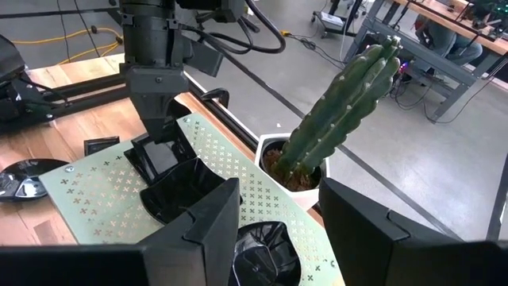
<question>Check whether the glossy black plate located at x=267, y=266 sits less than 4 inches away from the jaw tips.</question>
<answer>No.</answer>
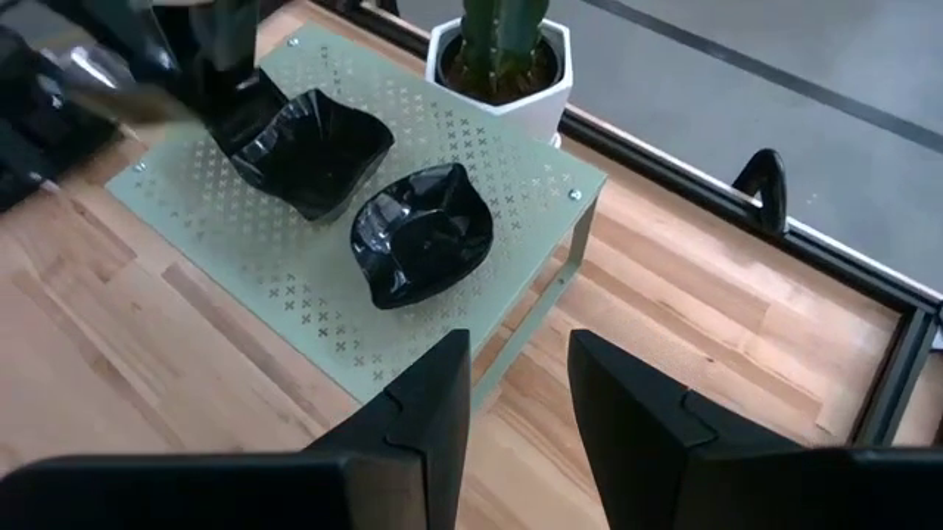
<question>Check whether the wavy-edged black plate located at x=423, y=223 sits less than 5 inches away from the jaw tips.</question>
<answer>No.</answer>
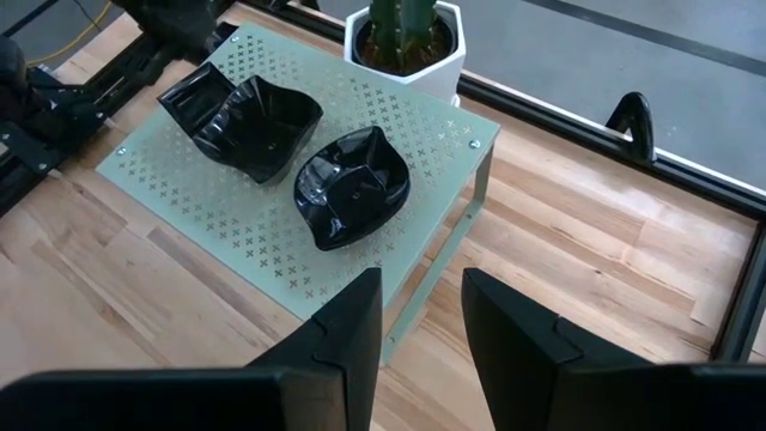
<question>Check whether the wavy-edged black plate located at x=352, y=180 sits less than 3 inches away from the jaw tips.</question>
<answer>No.</answer>
